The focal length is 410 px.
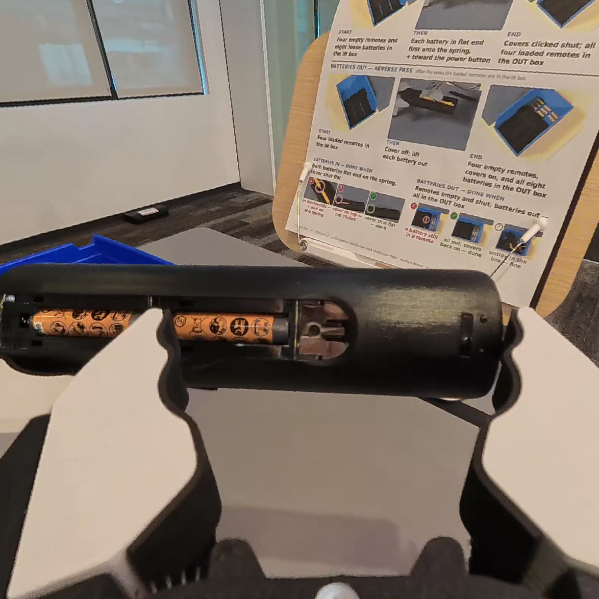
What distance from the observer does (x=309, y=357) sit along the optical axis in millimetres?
133

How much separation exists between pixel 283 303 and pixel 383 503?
0.923 ft

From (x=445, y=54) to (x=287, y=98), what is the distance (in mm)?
3548

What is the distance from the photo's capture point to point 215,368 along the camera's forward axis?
14.0 cm

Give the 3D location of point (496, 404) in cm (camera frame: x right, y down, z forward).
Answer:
(5.1, 2.7, 9.9)

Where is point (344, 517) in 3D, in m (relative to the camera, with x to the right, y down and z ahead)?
(0.040, 0.185, 0.332)

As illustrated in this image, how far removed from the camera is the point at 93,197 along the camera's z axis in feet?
9.749

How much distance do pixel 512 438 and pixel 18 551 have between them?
0.082 meters

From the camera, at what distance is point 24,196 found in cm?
268.8

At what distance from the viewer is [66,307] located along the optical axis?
0.155m

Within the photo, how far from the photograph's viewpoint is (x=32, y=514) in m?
0.068

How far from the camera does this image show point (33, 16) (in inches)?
100.77

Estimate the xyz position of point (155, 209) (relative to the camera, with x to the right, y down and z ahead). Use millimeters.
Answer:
(-998, -626, 3138)

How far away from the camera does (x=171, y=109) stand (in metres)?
3.209

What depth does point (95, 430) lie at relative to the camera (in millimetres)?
84
